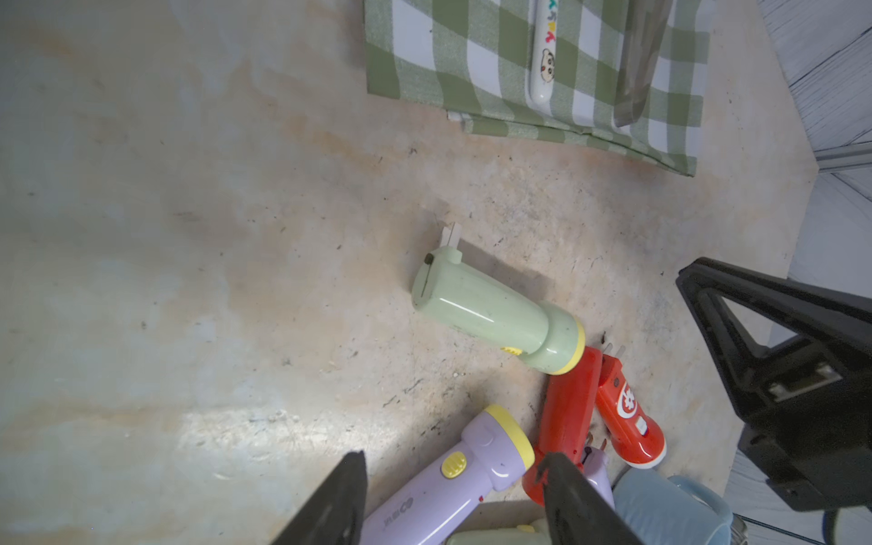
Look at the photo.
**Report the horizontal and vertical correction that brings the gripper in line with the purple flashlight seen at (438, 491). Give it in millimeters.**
5 mm left, 99 mm down

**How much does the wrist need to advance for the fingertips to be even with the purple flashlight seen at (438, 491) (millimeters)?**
52 mm

